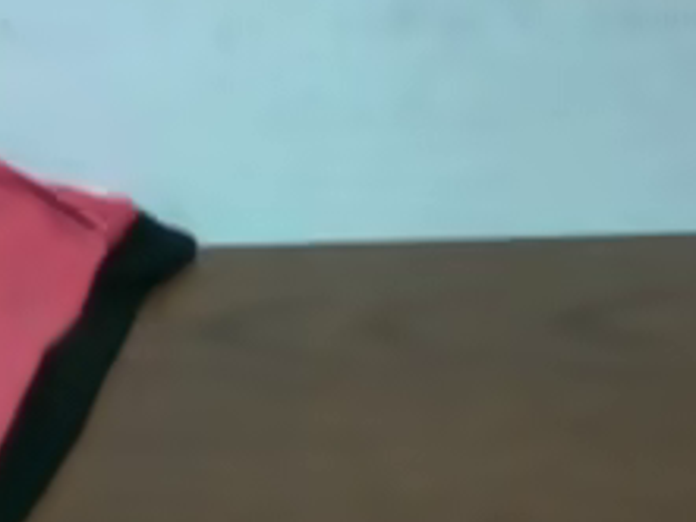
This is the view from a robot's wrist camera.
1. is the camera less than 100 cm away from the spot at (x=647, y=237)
Yes
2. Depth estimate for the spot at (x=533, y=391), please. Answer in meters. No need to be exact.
0.51 m
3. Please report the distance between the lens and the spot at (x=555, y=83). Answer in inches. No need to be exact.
24 in
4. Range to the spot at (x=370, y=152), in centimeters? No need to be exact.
62 cm
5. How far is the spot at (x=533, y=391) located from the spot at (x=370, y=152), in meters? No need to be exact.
0.19 m
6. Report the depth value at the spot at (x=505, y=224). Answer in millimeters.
652 mm
